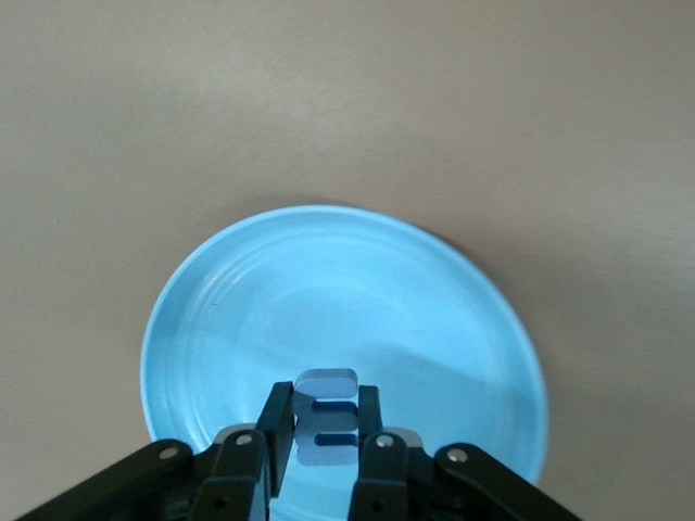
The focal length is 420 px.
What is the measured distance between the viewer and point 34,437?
27.5 cm

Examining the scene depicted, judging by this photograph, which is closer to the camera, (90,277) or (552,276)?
(552,276)

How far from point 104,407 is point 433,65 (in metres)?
0.270

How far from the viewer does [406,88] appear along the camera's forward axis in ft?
0.628

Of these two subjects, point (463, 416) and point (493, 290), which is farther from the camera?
point (463, 416)

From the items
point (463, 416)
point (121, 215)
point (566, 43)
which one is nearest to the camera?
point (566, 43)

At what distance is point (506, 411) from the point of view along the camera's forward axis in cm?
19.4

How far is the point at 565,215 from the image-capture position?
189 millimetres

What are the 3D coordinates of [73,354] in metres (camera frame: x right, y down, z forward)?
(-0.170, 0.055, 0.256)

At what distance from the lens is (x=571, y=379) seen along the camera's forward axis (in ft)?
0.661

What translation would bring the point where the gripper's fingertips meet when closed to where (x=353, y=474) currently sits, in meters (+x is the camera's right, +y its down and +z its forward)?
(0.012, 0.052, 0.064)

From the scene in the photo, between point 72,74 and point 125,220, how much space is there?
0.265ft

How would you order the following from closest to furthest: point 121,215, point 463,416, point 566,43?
1. point 566,43
2. point 463,416
3. point 121,215

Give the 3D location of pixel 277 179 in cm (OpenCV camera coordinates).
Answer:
(-3.7, -4.3, 21.1)

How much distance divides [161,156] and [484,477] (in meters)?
0.209

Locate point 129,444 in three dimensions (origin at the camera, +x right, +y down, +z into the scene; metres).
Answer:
(-0.138, 0.112, 0.261)

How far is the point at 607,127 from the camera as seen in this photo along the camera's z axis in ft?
0.588

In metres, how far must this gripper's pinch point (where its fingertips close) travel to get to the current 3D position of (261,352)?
0.072

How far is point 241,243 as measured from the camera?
20.3 cm

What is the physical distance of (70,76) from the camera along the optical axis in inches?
8.72

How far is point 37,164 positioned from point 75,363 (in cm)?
12.0

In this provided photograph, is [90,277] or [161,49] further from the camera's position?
[90,277]

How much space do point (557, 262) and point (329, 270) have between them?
0.107 meters

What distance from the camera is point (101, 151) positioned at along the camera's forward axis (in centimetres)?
22.6

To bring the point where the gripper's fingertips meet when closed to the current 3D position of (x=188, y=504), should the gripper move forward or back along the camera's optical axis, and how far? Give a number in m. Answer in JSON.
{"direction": "back", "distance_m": 0.058}

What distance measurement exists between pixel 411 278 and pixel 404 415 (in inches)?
2.86

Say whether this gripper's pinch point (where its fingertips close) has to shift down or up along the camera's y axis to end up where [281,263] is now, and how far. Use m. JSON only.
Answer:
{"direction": "up", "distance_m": 0.063}
